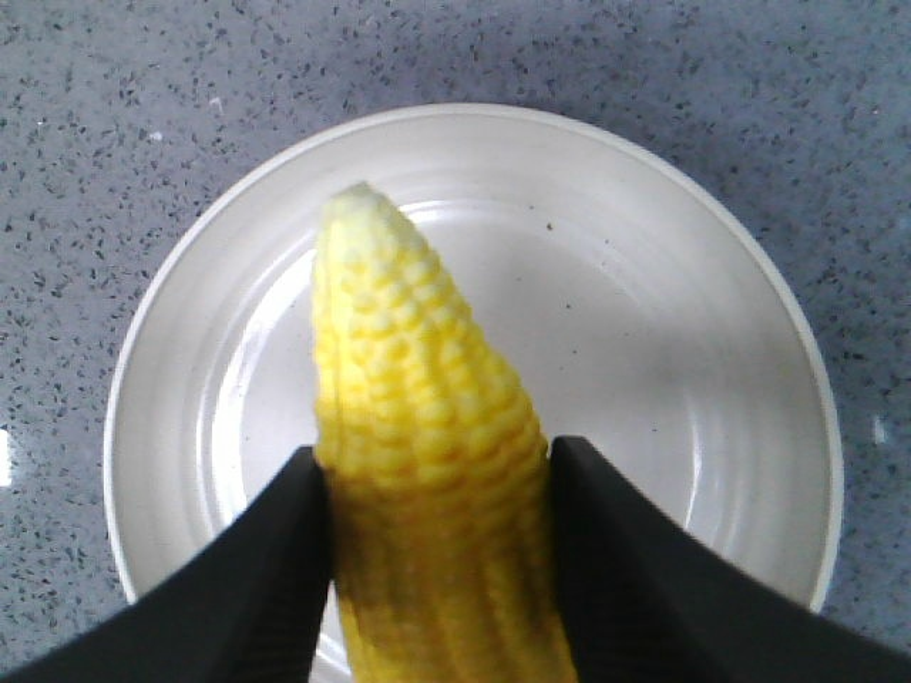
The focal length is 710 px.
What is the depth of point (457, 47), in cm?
21.6
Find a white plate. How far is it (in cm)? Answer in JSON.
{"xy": [656, 335], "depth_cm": 20.3}
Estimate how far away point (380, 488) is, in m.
0.11
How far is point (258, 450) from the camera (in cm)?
21.8
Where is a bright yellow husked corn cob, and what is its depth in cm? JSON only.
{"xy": [432, 448], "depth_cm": 11.0}
